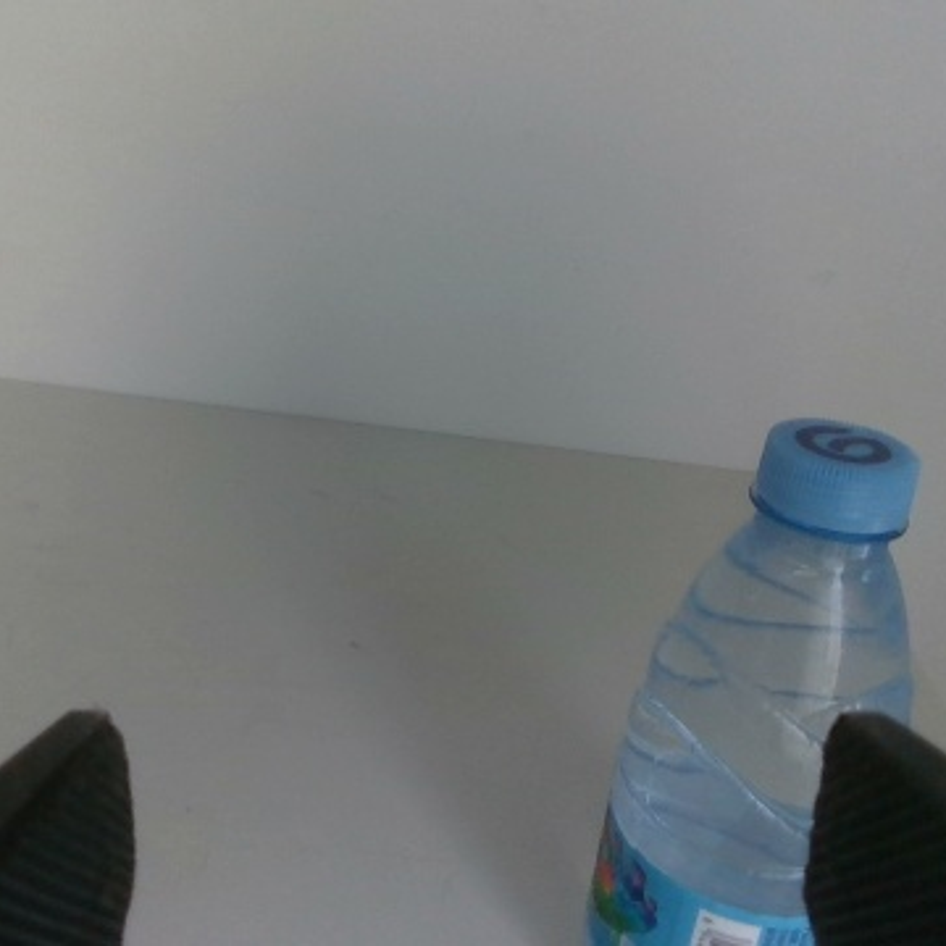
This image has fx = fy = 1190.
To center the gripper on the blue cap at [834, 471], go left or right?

right

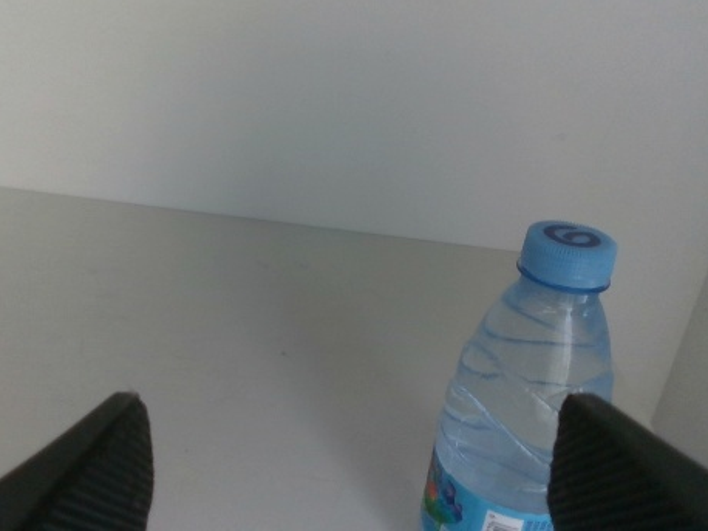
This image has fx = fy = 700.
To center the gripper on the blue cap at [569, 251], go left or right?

right

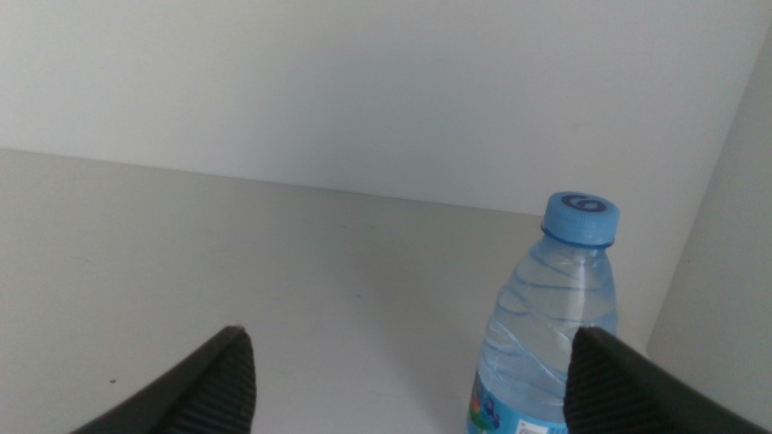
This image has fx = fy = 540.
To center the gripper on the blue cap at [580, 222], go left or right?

right

